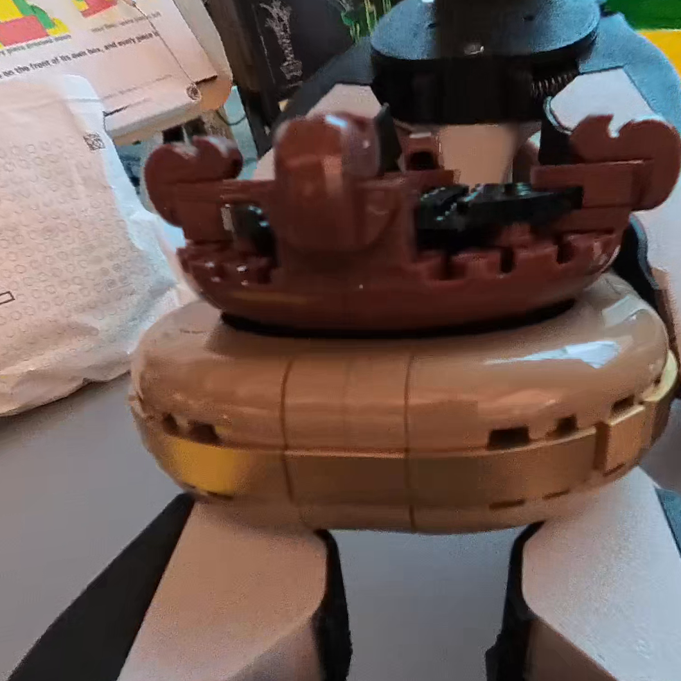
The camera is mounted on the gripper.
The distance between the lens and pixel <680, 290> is 101 millimeters.
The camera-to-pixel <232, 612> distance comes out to 70 millimeters.
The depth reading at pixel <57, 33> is 494 millimeters.
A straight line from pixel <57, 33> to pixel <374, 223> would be 520 millimeters long.
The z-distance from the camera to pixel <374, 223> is 69 millimeters.
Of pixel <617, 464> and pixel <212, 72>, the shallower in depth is pixel <617, 464>.
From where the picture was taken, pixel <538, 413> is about 63 millimeters away.
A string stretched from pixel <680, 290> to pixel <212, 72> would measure 551 millimeters.
